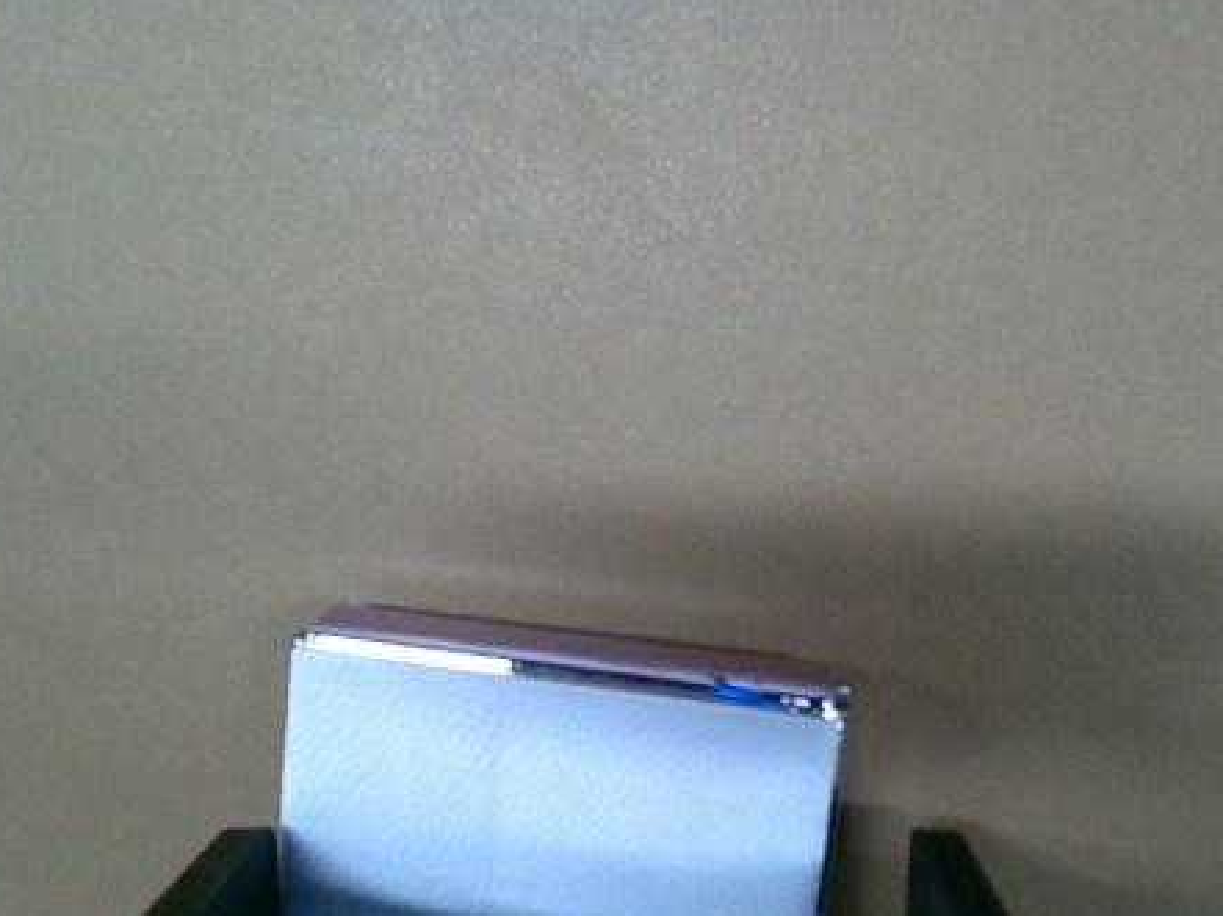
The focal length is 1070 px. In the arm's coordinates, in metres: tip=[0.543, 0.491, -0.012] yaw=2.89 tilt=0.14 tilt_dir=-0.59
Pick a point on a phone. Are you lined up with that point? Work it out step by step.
Phone: pixel (554, 837)
Spot straight below the gripper: (606, 856)
Error right in the picture ≈ -0.002 m
Error up in the picture ≈ 0.013 m
Picture right, in the arm's axes = (cos(yaw), sin(yaw)) = (cos(2.89), sin(2.89)) = (-0.969, 0.249)
Picture up, in the arm's axes = (-sin(yaw), cos(yaw)) = (-0.249, -0.969)
Move = error right · picture right + error up · picture up = -0.002 · (-0.969, 0.249) + 0.013 · (-0.249, -0.969) = (-0.001, -0.013) m
Goal = tip + move = (0.543, 0.491) + (-0.001, -0.013) = (0.542, 0.478) m
Distance to move = √((-0.001)² + (-0.013)²) = 0.013 m
Lined up (within 0.02 m)? 0.013 < 0.02, so yes
